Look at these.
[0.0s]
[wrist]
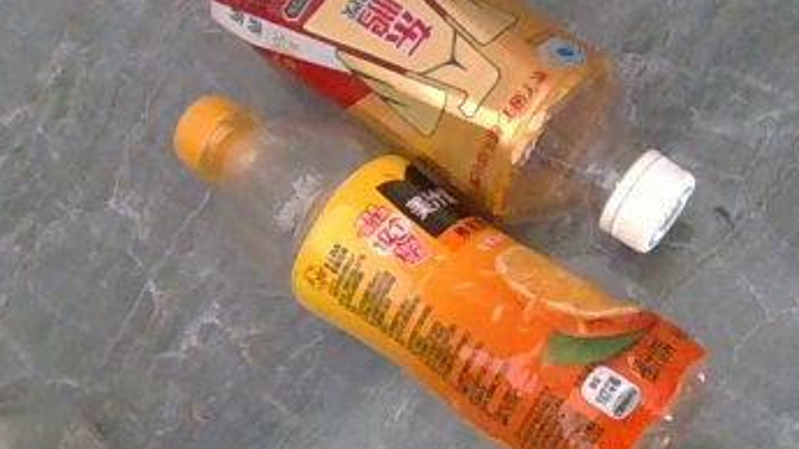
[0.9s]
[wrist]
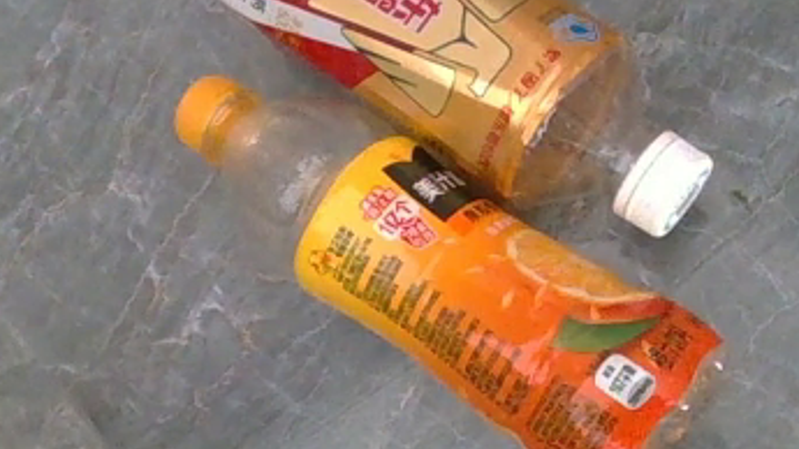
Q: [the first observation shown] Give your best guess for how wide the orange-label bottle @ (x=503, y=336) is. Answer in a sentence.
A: I'd put it at 53 millimetres.
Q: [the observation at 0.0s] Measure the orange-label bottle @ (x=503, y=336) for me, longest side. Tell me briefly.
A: Roughly 120 millimetres.
